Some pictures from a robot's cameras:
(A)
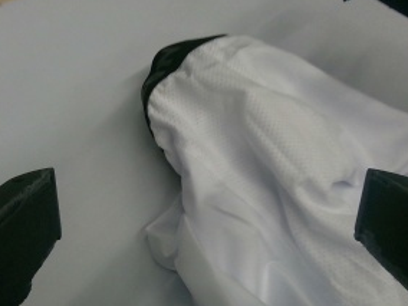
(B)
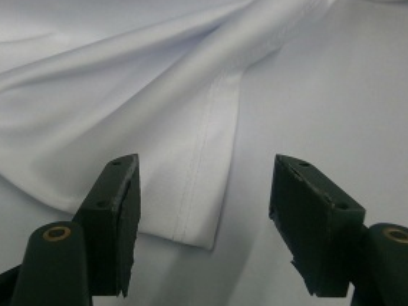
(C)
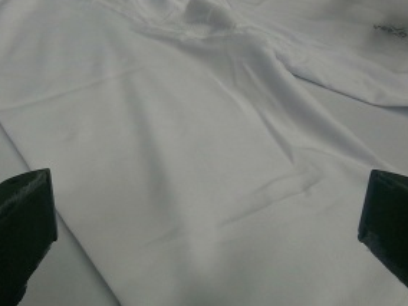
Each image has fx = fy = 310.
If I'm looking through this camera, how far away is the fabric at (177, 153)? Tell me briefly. 19.3 centimeters or so.
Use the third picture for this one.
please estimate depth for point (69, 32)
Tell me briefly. Close to 25.4 centimeters.
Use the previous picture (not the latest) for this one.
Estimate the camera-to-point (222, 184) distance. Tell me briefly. About 12.8 centimeters from the camera.
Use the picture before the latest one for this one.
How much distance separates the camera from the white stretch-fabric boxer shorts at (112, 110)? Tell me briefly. Roughly 12.3 centimeters from the viewpoint.
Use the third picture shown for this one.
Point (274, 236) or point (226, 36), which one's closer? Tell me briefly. The closer one is point (274, 236).
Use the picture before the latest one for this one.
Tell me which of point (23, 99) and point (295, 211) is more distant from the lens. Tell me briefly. Point (23, 99) is farther.
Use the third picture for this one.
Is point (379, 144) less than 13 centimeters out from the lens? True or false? false
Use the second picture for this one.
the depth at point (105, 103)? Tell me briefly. Depth: 12.4 centimeters.
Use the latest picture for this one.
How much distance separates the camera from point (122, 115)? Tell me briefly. About 20.4 centimeters.
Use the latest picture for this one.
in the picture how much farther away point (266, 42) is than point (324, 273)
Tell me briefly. Point (266, 42) is farther by 12.3 centimeters.
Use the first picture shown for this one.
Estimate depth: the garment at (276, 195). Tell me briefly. About 18.2 centimeters from the camera.
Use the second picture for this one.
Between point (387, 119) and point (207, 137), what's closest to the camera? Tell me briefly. Point (207, 137) is nearer.
